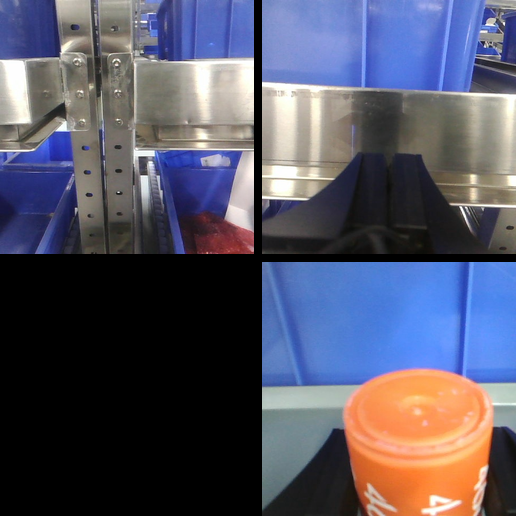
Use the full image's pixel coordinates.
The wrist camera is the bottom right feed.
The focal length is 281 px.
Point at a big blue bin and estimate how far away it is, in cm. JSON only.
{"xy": [377, 311], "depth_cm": 21.1}
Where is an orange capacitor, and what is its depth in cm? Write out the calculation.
Location: (417, 414)
Opposite edges: (347, 442), (490, 442)
Size in pixels = 490 - 347 = 143 px
Physical size ≈ 3.8 cm
Distance = focal length * physical size / size in pixels = 281 * 3.8 / 143 = 7.5 cm
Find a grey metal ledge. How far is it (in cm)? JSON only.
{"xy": [281, 408], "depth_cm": 23.0}
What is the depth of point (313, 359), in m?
0.227
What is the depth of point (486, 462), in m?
0.081
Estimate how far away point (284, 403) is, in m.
0.230
